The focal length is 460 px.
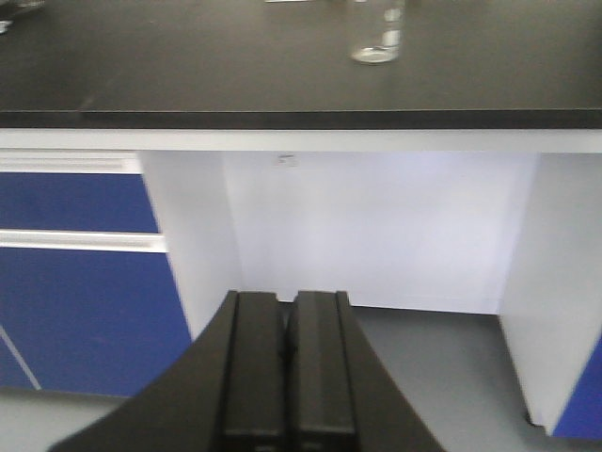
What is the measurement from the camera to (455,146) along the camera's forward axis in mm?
538

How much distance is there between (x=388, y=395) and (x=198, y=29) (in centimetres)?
81.4

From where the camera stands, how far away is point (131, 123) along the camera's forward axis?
1.885 feet

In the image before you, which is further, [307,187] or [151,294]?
[307,187]

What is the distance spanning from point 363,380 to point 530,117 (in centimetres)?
50.3

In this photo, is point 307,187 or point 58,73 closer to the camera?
point 58,73

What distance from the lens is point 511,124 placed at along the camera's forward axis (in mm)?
511

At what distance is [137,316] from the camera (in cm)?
83.4

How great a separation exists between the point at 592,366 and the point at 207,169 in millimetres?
750

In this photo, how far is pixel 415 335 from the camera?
1241 millimetres

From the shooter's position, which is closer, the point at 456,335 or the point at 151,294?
the point at 151,294

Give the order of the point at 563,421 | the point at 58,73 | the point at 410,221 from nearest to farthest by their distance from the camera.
the point at 58,73 → the point at 563,421 → the point at 410,221

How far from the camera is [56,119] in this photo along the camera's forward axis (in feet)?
1.939

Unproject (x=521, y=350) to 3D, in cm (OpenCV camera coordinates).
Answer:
(51.0, 32.2, 103.2)

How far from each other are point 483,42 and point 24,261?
2.610ft

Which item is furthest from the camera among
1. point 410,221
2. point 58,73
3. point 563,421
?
point 410,221

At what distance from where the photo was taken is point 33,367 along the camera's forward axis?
3.272 ft

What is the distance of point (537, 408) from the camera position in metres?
0.941

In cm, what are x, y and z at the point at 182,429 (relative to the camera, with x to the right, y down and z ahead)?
(-1.5, 3.2, 6.7)

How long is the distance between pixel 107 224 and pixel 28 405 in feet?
2.470

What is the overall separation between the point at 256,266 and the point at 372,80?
0.743 meters

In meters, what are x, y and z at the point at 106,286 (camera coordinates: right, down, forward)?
(-0.314, 0.140, 0.800)

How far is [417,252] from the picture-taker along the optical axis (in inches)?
44.03
